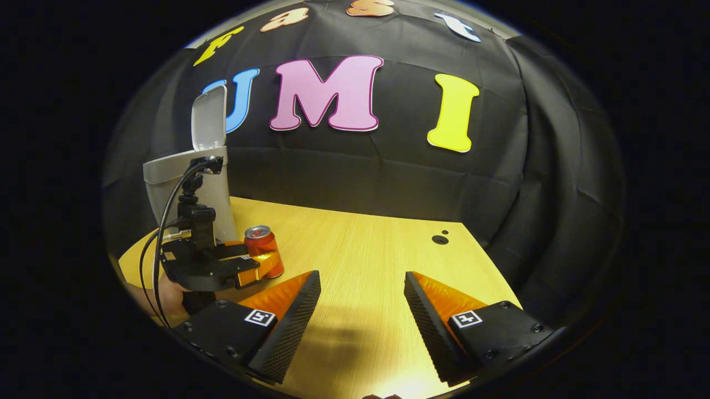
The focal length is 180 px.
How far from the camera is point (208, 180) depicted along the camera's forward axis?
26.7cm

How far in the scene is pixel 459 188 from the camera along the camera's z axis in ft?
1.750

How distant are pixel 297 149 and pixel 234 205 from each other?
0.379 metres

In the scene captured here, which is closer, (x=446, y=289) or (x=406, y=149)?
(x=446, y=289)

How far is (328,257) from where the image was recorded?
1.298 ft

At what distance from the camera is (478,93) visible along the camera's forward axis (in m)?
0.361

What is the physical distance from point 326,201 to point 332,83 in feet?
1.464

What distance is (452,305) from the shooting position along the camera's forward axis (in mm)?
81

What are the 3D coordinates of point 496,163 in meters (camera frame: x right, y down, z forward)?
(0.495, -0.168, 0.471)

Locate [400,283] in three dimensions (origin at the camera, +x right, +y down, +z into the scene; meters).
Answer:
(0.090, 0.187, 0.329)

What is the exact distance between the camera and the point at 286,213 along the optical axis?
1.914 ft

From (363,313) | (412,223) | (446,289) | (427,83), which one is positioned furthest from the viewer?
(412,223)

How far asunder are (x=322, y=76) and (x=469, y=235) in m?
0.760

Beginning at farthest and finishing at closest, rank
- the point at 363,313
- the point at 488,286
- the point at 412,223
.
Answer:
the point at 412,223
the point at 488,286
the point at 363,313

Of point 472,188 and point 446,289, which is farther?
point 472,188

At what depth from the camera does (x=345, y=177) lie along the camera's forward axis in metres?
0.556

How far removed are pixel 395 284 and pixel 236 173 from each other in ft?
2.322

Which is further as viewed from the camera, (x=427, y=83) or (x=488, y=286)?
(x=427, y=83)

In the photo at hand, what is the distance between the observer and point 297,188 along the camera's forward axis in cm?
59.7

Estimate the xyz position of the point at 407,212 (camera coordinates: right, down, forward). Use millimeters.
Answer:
(177, 30, 605)

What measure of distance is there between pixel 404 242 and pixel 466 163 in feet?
1.171

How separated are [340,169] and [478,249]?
532mm

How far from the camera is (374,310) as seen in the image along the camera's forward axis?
0.261 m
